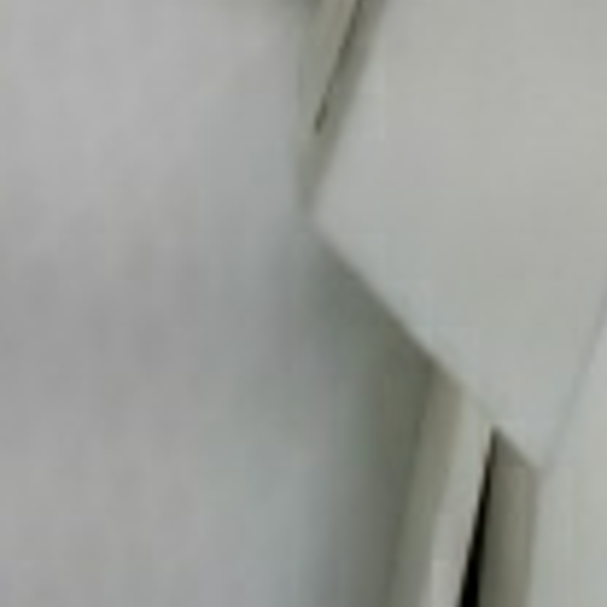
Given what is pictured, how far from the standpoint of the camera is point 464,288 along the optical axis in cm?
9.5

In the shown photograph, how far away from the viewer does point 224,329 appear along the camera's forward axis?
0.183m

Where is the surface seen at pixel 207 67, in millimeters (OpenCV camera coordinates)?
(-18, -25, 179)

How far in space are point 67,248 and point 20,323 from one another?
0.039 feet

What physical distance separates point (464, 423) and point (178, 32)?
6.8 cm

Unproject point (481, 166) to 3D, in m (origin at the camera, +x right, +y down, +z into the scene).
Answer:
(0.018, -0.008, 0.094)

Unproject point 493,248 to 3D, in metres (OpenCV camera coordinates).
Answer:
(0.020, -0.003, 0.095)

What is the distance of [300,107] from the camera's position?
0.570 feet

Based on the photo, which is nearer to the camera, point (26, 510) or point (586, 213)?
point (586, 213)

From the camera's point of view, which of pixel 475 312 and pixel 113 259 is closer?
pixel 475 312

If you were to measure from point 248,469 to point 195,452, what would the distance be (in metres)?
0.010

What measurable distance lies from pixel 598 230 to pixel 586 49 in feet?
0.035

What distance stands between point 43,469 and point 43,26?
0.155 ft

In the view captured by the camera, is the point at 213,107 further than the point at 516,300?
Yes

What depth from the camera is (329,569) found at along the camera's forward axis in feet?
0.616

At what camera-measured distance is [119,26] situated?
178 millimetres

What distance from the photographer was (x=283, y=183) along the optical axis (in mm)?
182

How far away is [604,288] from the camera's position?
0.095 metres

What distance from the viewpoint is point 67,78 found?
7.00 inches

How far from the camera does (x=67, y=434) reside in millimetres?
183
